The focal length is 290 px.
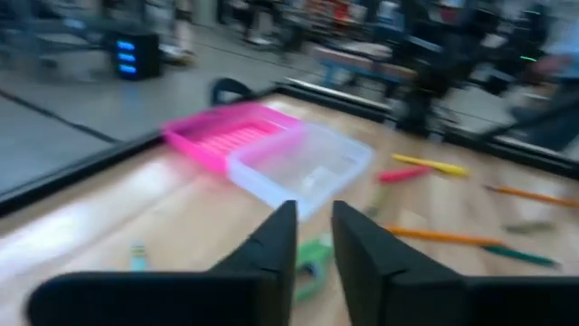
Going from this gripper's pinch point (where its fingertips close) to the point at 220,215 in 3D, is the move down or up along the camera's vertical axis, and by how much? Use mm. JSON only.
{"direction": "down", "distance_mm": 39}

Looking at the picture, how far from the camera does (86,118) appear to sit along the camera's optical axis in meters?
2.37

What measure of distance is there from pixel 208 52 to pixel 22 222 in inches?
196.37

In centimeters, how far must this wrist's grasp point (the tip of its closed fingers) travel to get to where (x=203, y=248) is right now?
21.4

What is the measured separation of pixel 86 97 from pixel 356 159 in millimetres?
3076

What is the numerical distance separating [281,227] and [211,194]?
0.986ft

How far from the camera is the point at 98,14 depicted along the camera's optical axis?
3189 millimetres

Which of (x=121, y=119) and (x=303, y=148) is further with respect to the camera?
(x=121, y=119)

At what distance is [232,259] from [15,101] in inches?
129.95

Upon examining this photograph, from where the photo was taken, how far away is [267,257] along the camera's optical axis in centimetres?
6.4

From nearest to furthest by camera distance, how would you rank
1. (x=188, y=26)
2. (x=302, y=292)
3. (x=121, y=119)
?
(x=302, y=292), (x=121, y=119), (x=188, y=26)

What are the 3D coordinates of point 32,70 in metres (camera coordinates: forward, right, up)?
(3.034, -2.716, 0.999)

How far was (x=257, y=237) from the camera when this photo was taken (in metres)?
0.07

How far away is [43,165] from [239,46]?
381.3 cm

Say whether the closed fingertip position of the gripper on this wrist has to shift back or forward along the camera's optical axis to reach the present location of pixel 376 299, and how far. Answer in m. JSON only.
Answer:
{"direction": "back", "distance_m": 0.046}

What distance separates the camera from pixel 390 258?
0.06 metres

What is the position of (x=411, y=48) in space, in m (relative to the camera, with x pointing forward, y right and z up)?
(0.518, 0.213, 0.209)

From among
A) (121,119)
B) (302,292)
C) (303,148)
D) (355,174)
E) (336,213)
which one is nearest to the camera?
(336,213)

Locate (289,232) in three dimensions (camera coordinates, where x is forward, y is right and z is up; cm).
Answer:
(7.8, -0.1, -1.8)

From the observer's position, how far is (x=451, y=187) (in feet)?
1.59

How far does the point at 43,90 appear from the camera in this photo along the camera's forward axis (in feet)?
8.79

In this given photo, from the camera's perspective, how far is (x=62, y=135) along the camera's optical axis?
2085 millimetres

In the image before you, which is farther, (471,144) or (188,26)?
(188,26)

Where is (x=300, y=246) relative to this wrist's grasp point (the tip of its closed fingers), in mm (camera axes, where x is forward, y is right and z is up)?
(191, 0, -64)

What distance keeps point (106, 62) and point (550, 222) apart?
4352mm

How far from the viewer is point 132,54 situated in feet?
10.73

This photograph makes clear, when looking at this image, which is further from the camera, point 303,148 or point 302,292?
point 303,148
